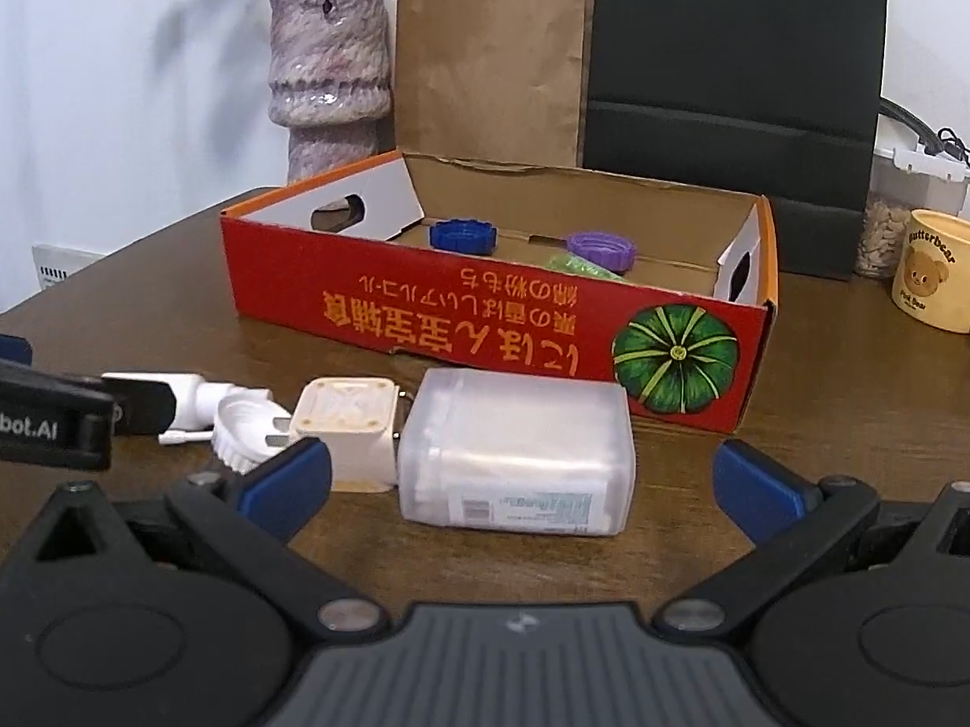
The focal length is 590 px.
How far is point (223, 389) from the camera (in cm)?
25.1
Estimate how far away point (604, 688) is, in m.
0.046
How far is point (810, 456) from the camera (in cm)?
25.8
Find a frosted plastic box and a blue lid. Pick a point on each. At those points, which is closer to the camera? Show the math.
Frosted plastic box: at (516, 452), depth ≈ 20.4 cm
Blue lid: at (476, 236), depth ≈ 46.6 cm
Comparison: 20.4 < 46.6
Closer: frosted plastic box
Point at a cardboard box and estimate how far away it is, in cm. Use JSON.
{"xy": [682, 335], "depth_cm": 25.9}
